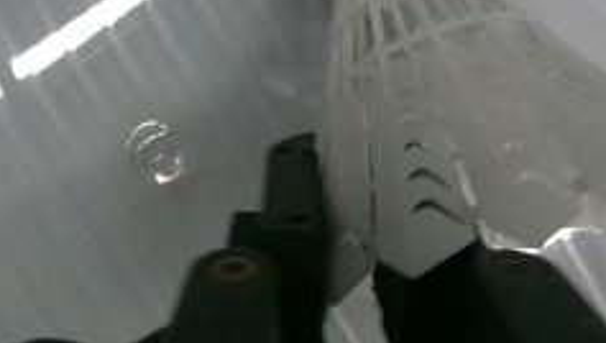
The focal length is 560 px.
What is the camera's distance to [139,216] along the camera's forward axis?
12.5 cm

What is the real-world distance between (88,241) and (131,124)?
0.029m

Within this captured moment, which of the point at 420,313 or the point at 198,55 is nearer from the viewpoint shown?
the point at 420,313

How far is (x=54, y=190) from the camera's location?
124 millimetres

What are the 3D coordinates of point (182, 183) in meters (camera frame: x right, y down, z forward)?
(-0.027, 0.003, 0.124)

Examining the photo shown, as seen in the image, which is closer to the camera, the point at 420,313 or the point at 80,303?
the point at 420,313

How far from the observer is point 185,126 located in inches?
4.85

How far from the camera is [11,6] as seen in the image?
12.0cm

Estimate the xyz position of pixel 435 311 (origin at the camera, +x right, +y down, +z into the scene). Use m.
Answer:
(0.018, 0.019, 0.075)

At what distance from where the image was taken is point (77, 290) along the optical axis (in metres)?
0.127

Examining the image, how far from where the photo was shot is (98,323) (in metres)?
0.128

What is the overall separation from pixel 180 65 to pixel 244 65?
0.047 feet

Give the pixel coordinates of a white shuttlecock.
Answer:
(466, 101)

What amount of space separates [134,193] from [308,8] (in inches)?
2.23

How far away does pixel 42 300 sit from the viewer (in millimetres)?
127

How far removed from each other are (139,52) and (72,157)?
2.8 cm

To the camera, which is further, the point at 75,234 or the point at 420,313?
the point at 75,234

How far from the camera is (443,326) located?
0.245 feet
